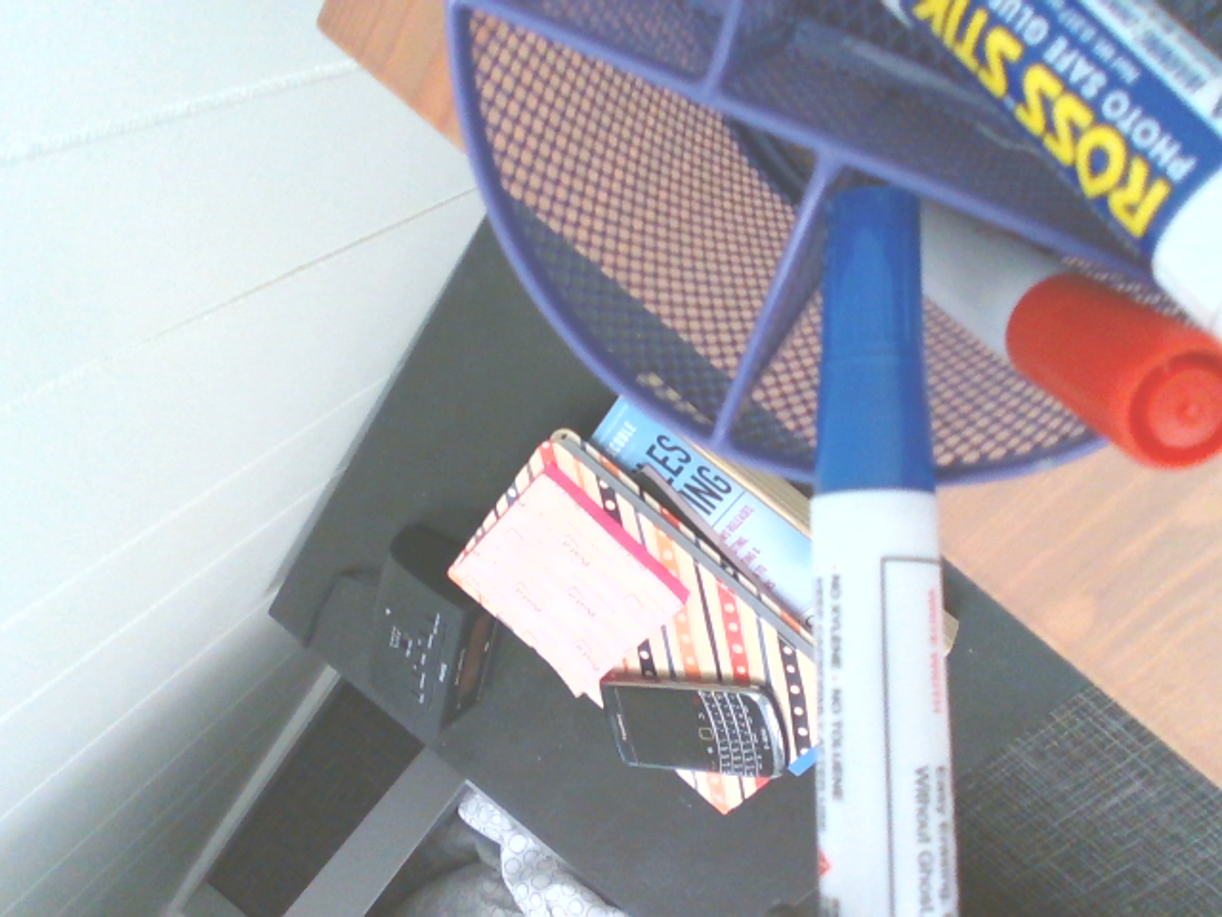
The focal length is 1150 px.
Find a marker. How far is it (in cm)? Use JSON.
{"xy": [1138, 373], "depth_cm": 11.7}
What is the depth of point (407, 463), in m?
0.716
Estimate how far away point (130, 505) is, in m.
0.481
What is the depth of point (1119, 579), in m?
0.260
